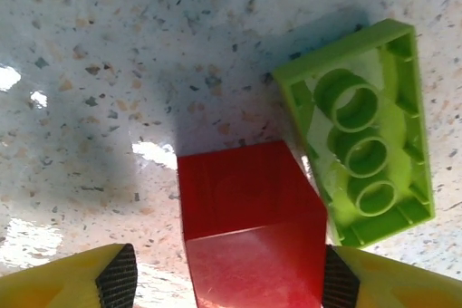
Operator: Suppose a caption reads 'the green lego seen at (363, 134) appears on the right side of the red lego seen at (250, 247)'. Is the caption in error?
Robot: no
Operator: Nudge the red lego seen at (250, 247) a little rightward in the picture: are the green lego seen at (363, 134) and the red lego seen at (250, 247) then further apart or closer together?
Robot: closer together
